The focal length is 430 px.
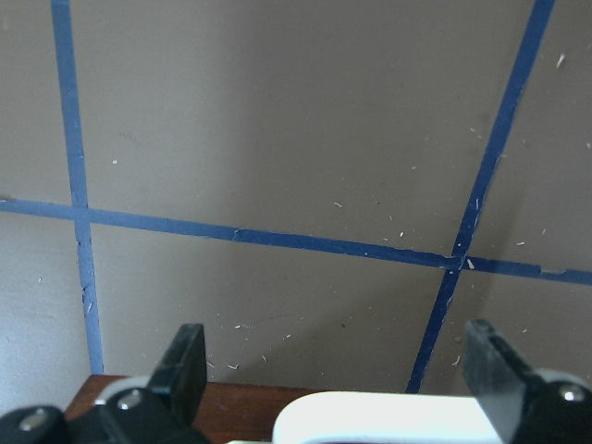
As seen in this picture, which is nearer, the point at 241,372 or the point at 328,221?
the point at 328,221

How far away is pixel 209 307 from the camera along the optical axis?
299 mm

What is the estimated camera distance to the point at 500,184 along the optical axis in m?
0.253

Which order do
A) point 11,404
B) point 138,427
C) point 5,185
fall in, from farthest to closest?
point 11,404 → point 5,185 → point 138,427

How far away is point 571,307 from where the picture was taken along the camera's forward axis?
11.33 inches

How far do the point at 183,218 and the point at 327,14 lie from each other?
0.145 meters

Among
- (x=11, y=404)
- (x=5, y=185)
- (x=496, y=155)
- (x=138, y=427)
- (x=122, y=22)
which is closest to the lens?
(x=138, y=427)

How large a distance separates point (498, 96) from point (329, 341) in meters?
0.191

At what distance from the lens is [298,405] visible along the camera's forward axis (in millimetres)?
192

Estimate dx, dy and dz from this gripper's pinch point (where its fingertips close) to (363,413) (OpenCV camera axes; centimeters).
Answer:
(1.5, 4.5, 2.8)

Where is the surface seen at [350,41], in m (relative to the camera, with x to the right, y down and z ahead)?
(0.024, -0.093, 0.223)

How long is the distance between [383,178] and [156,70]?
0.458ft

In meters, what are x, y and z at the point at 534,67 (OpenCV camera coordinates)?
(0.120, -0.080, 0.224)

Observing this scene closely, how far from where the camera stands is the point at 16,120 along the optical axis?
24.8 cm

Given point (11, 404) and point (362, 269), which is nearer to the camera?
point (362, 269)

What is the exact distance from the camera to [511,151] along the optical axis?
0.244m

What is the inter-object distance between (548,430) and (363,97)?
0.187 metres

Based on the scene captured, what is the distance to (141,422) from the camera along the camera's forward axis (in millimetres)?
89

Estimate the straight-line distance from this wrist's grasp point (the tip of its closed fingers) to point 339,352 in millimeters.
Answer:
164

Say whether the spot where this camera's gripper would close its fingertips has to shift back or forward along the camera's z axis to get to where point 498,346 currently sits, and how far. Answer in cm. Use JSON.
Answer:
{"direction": "back", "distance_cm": 3.6}

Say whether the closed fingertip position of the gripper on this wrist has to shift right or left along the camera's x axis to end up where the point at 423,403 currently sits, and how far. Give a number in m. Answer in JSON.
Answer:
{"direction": "right", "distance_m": 0.041}

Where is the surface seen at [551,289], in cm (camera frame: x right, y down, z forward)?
(16.2, 4.5, 28.2)

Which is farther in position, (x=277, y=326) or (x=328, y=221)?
(x=277, y=326)

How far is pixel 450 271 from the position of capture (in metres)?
0.279

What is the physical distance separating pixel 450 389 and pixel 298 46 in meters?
0.264

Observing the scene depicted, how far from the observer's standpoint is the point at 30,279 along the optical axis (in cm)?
29.6
